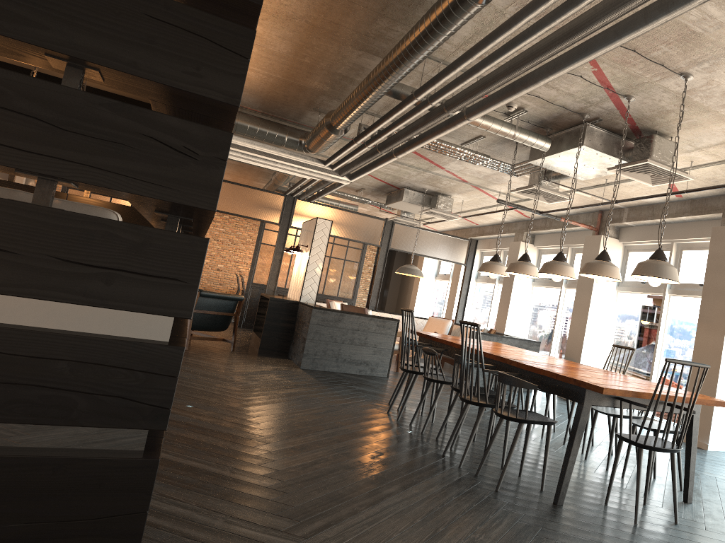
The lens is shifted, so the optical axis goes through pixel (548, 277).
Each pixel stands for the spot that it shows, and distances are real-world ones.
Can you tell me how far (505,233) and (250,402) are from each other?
7.89m

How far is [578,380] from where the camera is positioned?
381cm

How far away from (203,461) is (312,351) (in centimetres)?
451

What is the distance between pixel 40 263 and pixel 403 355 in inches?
152

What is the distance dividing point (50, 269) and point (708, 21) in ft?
11.3

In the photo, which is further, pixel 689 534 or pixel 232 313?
pixel 232 313

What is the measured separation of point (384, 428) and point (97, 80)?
11.6 feet

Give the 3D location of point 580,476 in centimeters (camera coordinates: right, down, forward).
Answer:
(25, 154, 453)

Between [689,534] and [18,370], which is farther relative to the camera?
[689,534]

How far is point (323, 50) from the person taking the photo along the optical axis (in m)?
5.07

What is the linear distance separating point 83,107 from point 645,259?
26.1ft

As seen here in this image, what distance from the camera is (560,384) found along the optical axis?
4041 millimetres

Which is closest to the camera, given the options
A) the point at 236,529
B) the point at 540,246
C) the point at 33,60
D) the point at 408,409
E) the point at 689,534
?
the point at 33,60

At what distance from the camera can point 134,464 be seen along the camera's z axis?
1.98 m

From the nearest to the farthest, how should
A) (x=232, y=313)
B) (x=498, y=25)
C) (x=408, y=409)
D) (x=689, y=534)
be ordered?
(x=689, y=534), (x=498, y=25), (x=408, y=409), (x=232, y=313)

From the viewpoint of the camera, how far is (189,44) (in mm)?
2029

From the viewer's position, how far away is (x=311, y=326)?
304 inches

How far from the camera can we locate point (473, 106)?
4831 mm

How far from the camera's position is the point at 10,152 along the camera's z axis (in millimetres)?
1797

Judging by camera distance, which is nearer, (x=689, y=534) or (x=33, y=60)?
(x=33, y=60)

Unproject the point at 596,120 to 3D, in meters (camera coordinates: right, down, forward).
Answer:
(0.44, -1.48, 5.56)

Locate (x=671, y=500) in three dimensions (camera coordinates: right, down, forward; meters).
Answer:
(0.89, 1.63, 4.29)

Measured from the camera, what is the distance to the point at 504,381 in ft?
12.9
